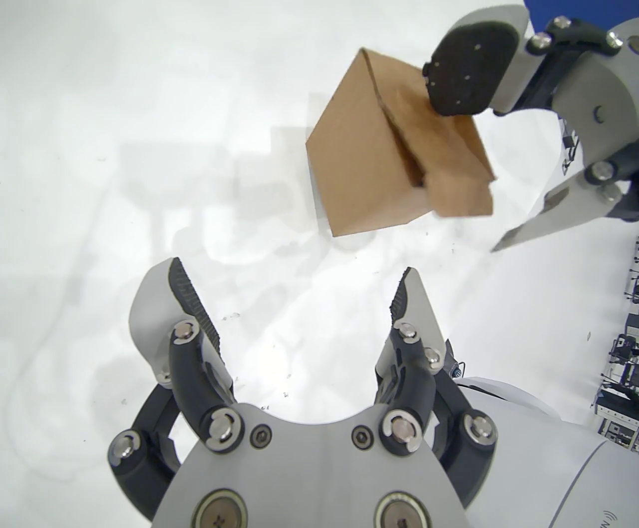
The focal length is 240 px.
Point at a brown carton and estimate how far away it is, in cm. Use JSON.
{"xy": [387, 160], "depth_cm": 12.0}
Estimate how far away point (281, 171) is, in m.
0.185
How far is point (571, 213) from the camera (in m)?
0.093
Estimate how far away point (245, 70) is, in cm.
16.3
